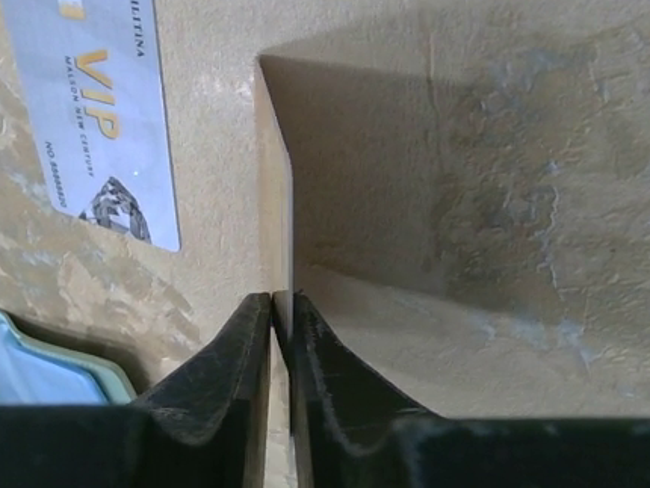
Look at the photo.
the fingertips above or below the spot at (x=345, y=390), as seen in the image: Above.
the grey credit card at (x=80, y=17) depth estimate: 15.5cm.
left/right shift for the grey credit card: Left 5.1cm.
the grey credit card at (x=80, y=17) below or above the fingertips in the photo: Above.
